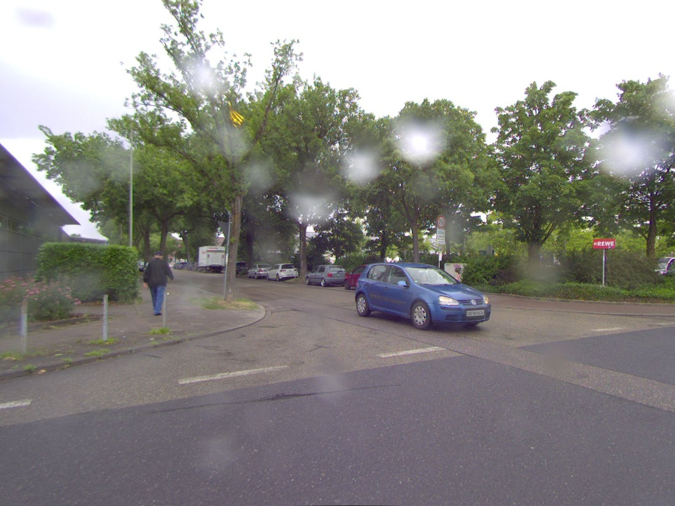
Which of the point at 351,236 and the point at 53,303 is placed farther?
the point at 351,236

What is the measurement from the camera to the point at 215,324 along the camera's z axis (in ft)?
32.2

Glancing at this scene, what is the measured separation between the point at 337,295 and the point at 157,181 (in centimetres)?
1881

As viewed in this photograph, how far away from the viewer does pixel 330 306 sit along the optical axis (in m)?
13.1

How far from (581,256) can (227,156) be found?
1674 centimetres

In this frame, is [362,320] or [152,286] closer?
[362,320]

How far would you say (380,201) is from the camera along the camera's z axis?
19.1 m

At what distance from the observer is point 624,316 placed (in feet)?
37.8

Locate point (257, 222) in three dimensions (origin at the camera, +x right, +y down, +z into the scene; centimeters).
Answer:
(-878, -325, 4613)

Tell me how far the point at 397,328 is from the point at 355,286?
2800mm

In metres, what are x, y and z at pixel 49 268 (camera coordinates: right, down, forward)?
(-8.47, 0.44, 12.57)

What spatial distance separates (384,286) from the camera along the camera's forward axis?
10.5 m

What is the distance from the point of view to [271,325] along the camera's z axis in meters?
9.51

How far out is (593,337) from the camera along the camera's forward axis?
314 inches

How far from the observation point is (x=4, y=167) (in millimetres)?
17689

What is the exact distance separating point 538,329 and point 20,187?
25030mm

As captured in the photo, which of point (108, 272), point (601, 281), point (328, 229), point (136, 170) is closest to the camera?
point (108, 272)

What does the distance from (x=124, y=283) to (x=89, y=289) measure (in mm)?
979

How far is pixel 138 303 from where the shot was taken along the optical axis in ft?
43.8

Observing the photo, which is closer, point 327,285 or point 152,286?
point 152,286

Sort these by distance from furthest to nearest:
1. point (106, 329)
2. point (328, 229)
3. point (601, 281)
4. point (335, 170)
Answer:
point (328, 229)
point (335, 170)
point (601, 281)
point (106, 329)

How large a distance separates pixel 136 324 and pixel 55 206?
92.0 feet

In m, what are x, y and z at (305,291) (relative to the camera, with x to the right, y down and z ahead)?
(-1.47, 1.70, 19.13)
